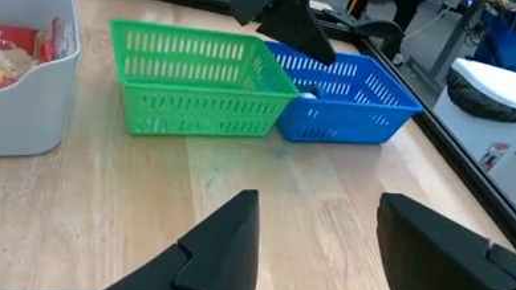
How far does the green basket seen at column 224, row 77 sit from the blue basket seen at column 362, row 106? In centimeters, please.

about 14.8 centimeters

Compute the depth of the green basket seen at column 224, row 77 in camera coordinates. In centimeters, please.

about 45.4 centimeters

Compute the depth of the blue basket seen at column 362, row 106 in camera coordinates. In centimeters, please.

about 41.2 centimeters

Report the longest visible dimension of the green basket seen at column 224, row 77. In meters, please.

about 0.164 meters

